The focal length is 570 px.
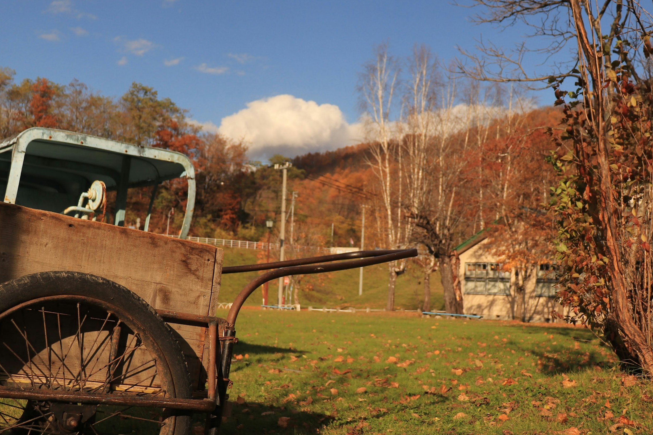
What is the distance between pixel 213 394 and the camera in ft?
8.53

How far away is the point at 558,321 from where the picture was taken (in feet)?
85.8

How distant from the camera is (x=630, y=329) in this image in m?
5.51

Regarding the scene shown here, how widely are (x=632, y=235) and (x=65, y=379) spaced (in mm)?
5221

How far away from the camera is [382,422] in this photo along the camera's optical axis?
16.1 feet

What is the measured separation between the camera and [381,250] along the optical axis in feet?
10.6

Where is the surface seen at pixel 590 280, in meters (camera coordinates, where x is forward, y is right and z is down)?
(6.21, 2.88, 0.70)

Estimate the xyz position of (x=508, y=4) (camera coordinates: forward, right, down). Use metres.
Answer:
(7.53, 2.34, -2.73)

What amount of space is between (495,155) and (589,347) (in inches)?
632

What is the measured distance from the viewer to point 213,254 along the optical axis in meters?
2.90

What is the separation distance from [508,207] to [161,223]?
29.5 meters

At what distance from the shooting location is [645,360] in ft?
18.0

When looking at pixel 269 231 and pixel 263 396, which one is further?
pixel 269 231

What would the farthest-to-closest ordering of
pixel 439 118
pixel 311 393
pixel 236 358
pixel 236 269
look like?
pixel 439 118 → pixel 236 358 → pixel 311 393 → pixel 236 269

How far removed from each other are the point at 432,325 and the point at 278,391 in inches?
470

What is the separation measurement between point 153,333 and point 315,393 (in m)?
4.11

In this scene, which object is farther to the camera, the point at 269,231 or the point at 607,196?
the point at 269,231

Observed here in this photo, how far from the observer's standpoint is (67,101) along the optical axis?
169 ft

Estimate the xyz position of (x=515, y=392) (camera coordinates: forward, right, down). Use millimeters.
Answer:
(5958, 1995, 1854)

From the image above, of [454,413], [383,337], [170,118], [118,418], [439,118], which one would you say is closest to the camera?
[118,418]

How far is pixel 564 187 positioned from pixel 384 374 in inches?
130

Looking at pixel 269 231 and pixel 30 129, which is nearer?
pixel 30 129

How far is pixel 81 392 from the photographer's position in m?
2.37
